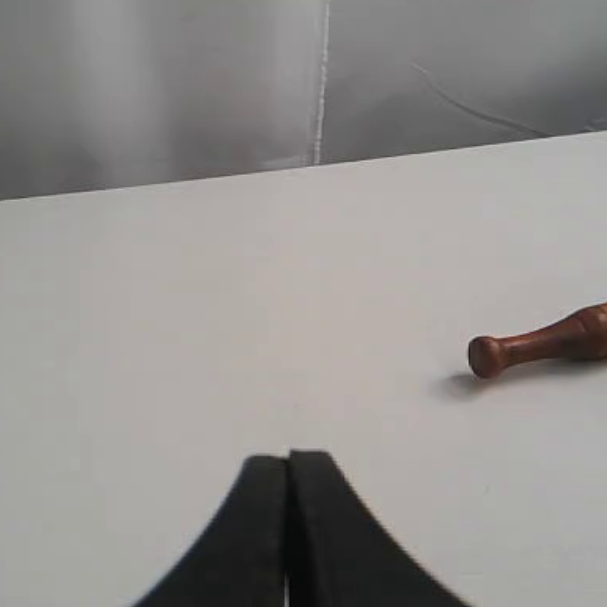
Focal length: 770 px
**Is the pestle at x=588, y=332 right of the gripper or left of it?**
Hmm, right.

**How much does the wrist need to advance for the fingertips to be even with the pestle at x=588, y=332? Roughly is fine.**
11 inches forward.

